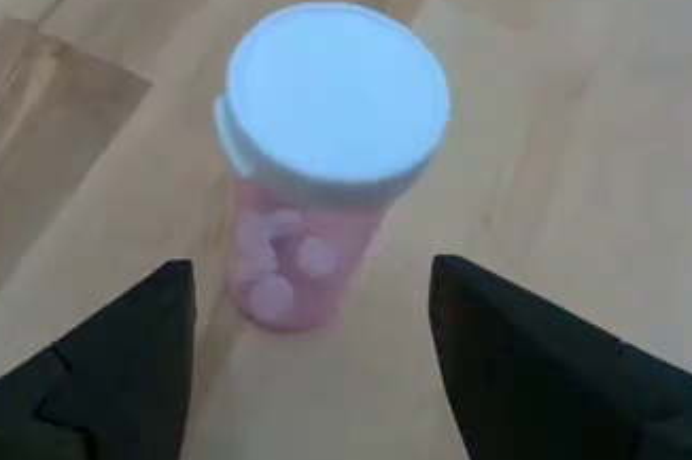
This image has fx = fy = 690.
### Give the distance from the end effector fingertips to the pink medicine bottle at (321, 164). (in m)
~0.038 meters

